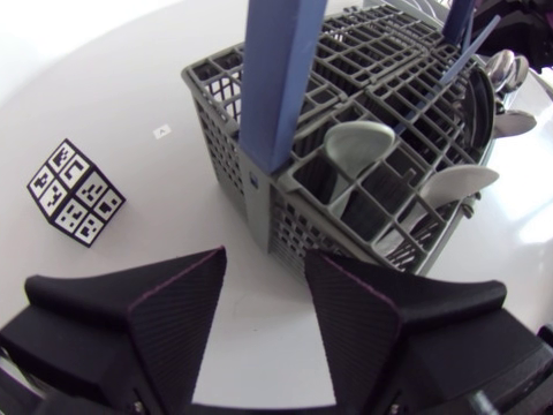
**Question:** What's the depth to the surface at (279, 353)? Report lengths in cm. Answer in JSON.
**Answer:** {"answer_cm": 17.0}

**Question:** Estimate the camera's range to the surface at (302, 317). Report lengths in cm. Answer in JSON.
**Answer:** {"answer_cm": 18.2}

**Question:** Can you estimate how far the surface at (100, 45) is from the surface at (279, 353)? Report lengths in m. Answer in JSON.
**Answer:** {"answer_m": 0.562}

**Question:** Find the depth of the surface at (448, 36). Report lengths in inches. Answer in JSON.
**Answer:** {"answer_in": 5.7}

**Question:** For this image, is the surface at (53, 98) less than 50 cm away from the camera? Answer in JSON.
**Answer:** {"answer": true}

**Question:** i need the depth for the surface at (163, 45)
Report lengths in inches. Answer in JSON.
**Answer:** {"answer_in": 13.0}

